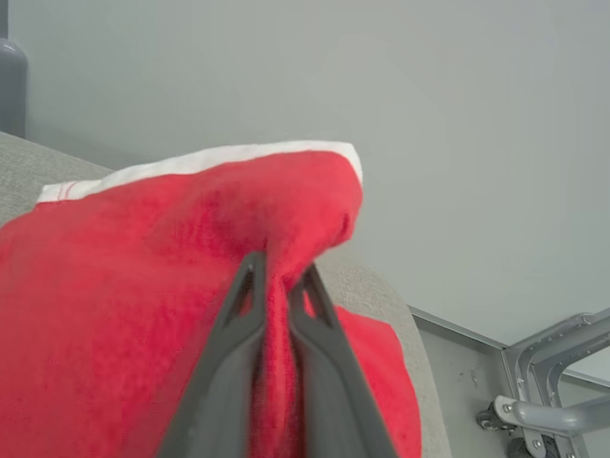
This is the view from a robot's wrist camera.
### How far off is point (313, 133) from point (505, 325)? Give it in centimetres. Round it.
66

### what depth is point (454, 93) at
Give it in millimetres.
498

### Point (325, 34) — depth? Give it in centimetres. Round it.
44

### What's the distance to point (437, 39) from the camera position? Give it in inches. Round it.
18

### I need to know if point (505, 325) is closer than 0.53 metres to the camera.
No

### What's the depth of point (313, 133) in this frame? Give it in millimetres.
535

